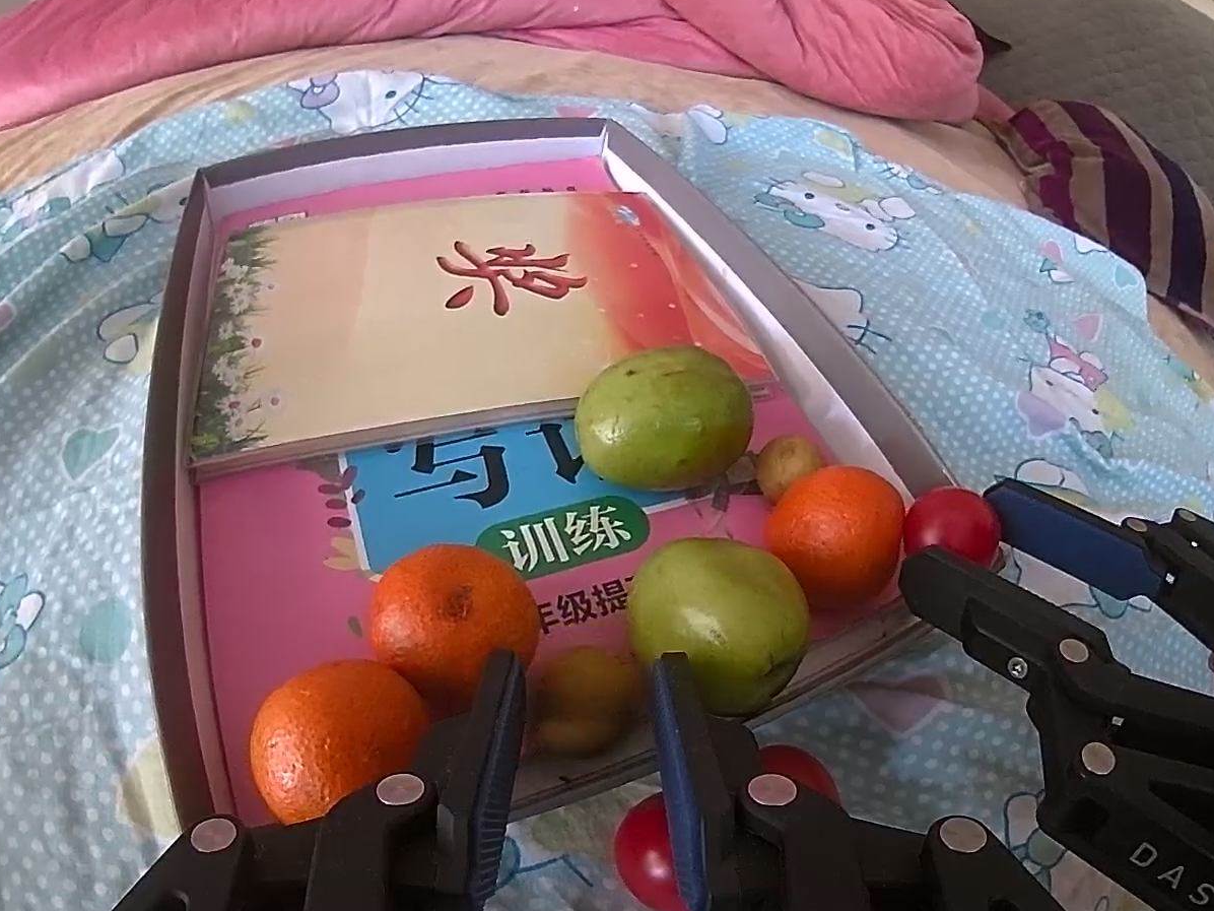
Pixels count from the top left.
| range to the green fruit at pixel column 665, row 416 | 6.6 inches |
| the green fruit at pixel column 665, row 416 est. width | 2.0 inches |
